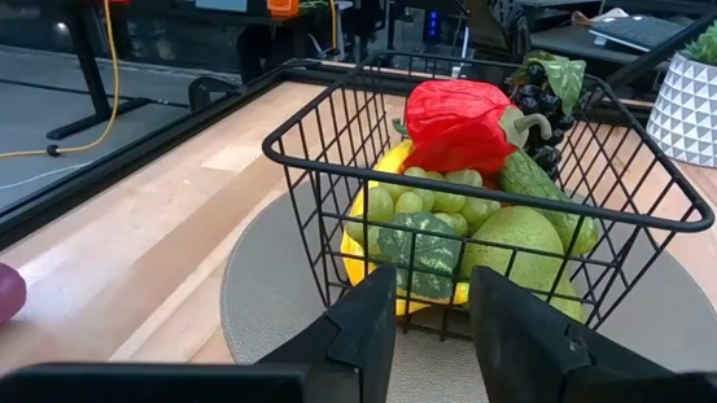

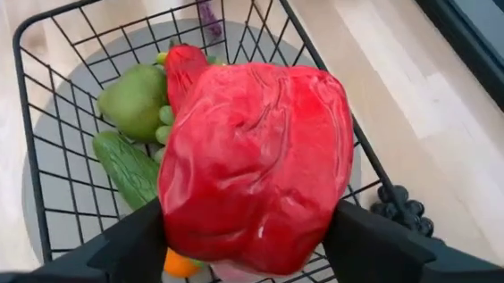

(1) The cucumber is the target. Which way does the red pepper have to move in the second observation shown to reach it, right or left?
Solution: Left
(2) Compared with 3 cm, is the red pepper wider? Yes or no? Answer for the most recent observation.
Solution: Yes
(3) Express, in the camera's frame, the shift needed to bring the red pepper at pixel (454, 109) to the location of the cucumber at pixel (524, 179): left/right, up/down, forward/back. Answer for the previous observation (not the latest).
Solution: 5.7 cm right; 4.9 cm down; 2.0 cm forward
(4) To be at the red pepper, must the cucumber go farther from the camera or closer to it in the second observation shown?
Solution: Closer
